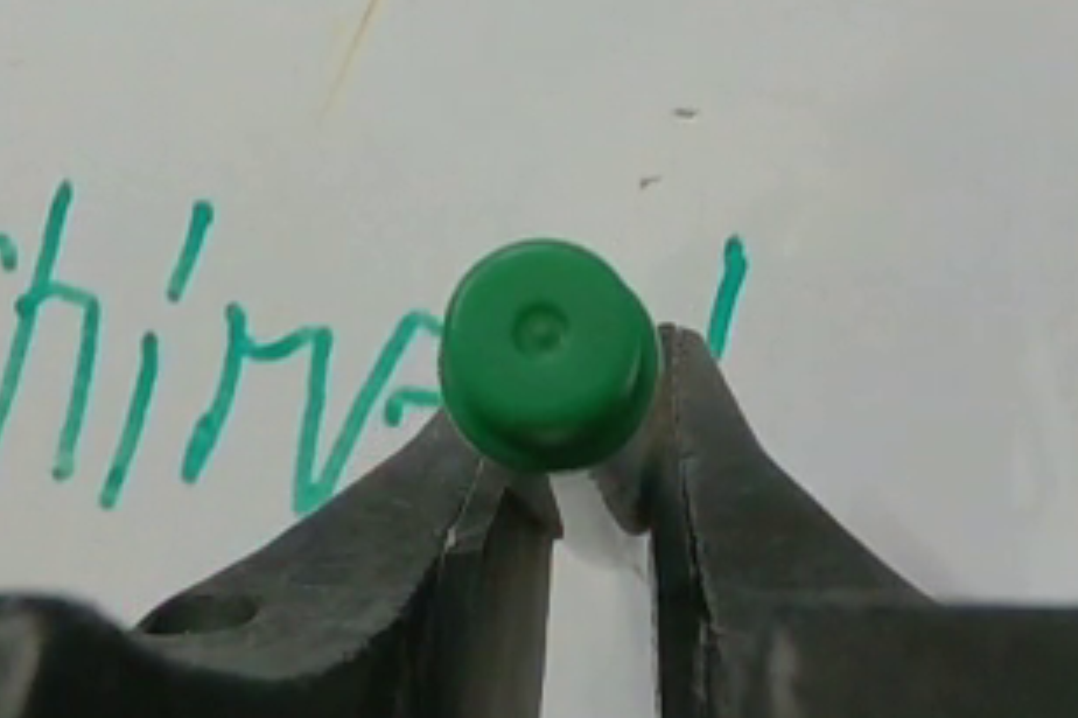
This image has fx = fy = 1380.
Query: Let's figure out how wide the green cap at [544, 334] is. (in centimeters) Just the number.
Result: 1.5
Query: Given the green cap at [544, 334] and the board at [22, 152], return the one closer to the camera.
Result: green cap
